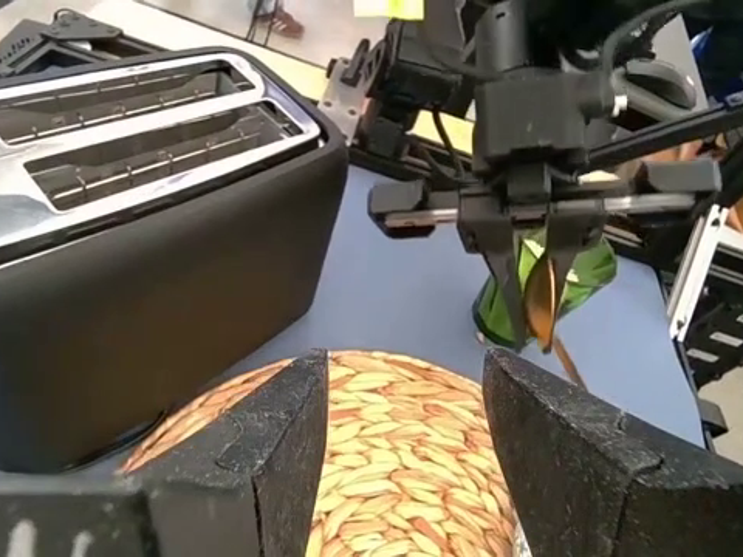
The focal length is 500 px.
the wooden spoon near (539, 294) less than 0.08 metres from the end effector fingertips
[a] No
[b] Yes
a
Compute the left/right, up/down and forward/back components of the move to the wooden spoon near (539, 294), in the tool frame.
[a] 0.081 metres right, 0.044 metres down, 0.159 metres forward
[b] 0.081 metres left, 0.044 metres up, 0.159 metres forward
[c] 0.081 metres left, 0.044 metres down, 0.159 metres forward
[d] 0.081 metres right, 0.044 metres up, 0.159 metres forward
a
